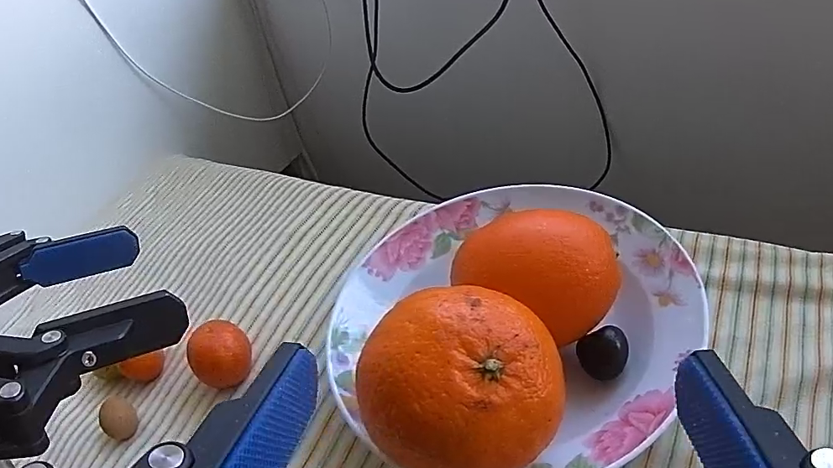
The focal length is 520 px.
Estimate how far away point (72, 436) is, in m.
0.226
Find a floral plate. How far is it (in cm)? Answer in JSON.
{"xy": [682, 289], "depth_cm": 22.9}
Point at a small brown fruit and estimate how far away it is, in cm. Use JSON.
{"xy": [117, 417], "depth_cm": 22.2}
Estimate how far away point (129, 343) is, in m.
0.128
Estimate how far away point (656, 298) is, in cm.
23.8
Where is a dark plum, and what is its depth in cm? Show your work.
Pixel: (602, 353)
Endpoints: (581, 367), (628, 343)
Size in the image = sqrt((628 - 581)^2 + (367 - 343)^2) = 53 px
Real size: about 2.3 cm
Distance from the camera = focal length * real size / size in the image = 520 * 2.3 / 53 = 22.6 cm
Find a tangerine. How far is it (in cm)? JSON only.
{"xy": [220, 353], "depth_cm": 24.2}
